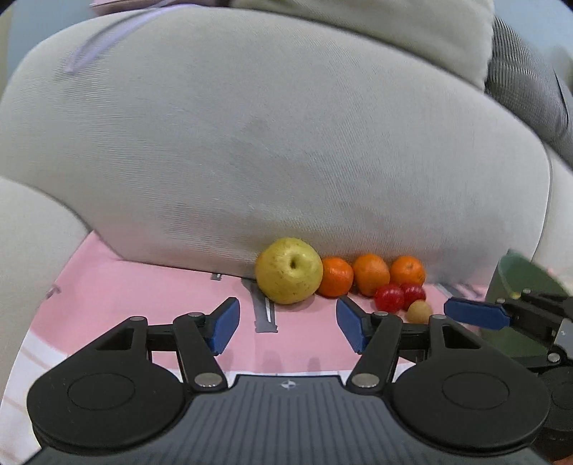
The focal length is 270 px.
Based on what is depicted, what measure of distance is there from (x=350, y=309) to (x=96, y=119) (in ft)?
0.916

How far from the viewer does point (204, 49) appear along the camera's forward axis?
0.198 meters

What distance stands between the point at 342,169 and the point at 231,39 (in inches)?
6.78

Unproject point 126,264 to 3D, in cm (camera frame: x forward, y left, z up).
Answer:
(24.9, 17.7, -2.6)

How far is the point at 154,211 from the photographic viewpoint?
0.793ft

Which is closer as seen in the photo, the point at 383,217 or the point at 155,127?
the point at 155,127

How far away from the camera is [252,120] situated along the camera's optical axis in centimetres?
22.3

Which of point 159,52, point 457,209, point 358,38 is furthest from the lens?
point 457,209

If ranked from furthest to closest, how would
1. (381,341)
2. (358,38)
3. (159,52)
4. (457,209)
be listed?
(457,209)
(358,38)
(159,52)
(381,341)

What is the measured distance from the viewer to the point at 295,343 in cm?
20.2

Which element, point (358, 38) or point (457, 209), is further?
point (457, 209)

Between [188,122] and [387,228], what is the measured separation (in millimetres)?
229

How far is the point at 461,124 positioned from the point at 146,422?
0.369m

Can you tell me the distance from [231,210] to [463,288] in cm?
32.5

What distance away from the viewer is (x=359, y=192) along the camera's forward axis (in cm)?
26.0

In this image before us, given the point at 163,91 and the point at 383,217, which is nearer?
the point at 163,91

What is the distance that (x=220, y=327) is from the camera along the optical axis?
11.1 cm

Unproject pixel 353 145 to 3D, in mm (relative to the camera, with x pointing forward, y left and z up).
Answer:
(243, -61, 92)

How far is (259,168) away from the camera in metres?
0.238

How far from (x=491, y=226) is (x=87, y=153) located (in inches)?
20.19

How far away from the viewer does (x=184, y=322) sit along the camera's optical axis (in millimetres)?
96

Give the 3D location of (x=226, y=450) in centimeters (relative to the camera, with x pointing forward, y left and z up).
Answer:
(3.7, 1.2, -3.8)

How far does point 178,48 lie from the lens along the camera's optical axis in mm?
192
